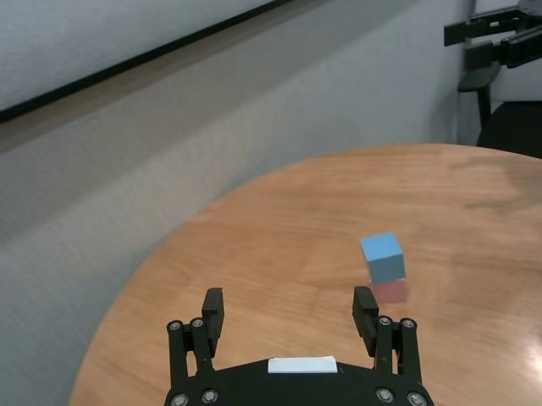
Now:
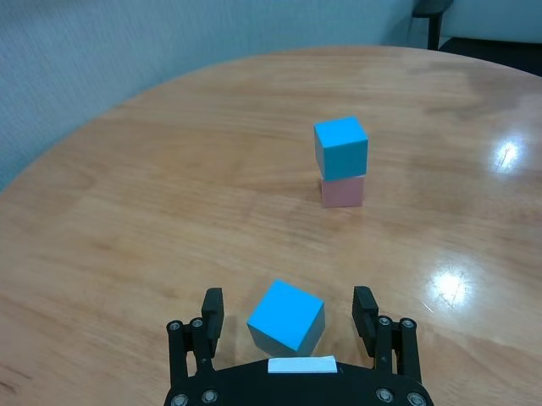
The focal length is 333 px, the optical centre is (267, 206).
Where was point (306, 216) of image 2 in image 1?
hidden
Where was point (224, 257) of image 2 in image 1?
[295, 347]
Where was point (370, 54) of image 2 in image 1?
[412, 153]
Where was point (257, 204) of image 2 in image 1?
[319, 299]
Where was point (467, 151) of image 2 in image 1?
[502, 248]
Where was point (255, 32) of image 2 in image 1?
[311, 133]
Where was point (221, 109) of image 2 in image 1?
[286, 211]
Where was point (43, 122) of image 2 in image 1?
[152, 229]
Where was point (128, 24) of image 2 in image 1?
[212, 149]
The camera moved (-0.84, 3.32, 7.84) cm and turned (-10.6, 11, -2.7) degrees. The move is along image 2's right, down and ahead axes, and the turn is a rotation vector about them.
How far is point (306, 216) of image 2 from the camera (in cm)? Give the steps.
Same point in image 1: hidden, so can't triangulate
Estimated depth ≈ 25.6 cm
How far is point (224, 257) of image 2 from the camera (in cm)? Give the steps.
Same point in image 1: (295, 347)
Lens distortion: small
Corrected for the turn = (295, 347) rotated by (10.6, -11, 2.7) degrees = (226, 279)
Shift in y = 279 - 257 = 22 px
Pixels from centre = 279 - 206 = 73 px
Depth = (focal length × move down - pixels from centre × move ahead) / shift = (333 × 3.32 - 73 × 7.84) / 22 = (1105.56 - 572.32) / 22 = 533.24 / 22 = 24.2 cm
